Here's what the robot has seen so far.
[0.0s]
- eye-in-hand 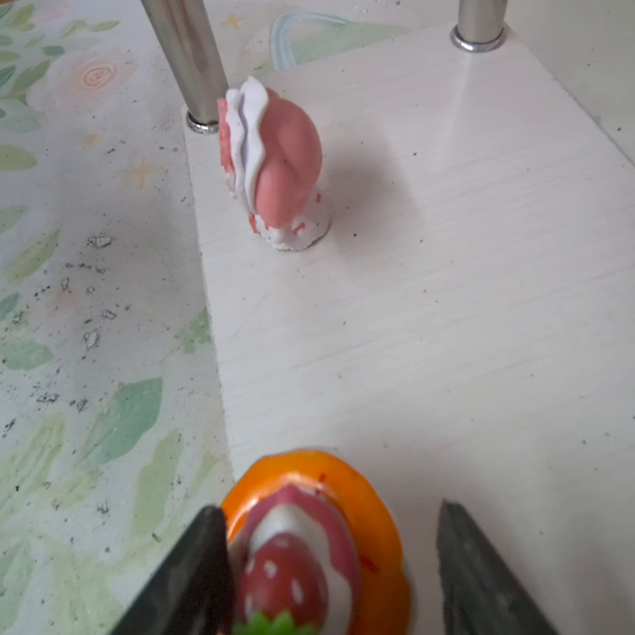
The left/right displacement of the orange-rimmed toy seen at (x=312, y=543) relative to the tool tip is 0.2cm left.
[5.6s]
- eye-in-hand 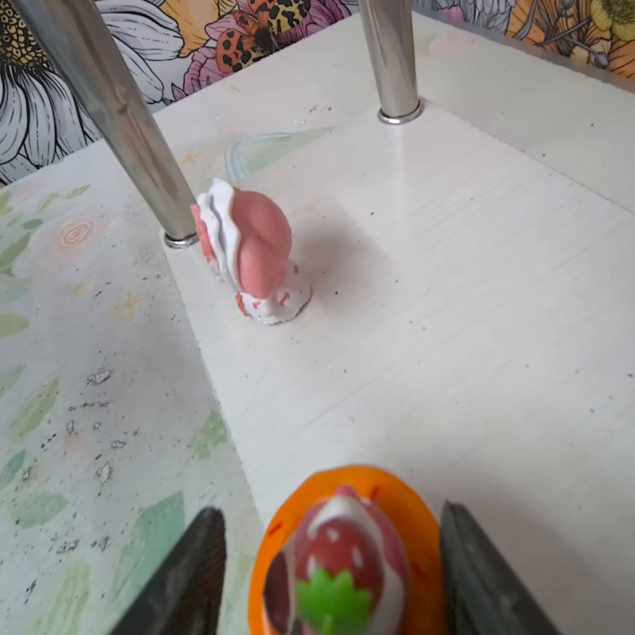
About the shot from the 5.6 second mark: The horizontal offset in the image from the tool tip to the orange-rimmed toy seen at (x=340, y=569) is 0.3cm right.
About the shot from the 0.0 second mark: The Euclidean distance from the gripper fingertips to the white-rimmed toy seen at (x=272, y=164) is 10.6cm.
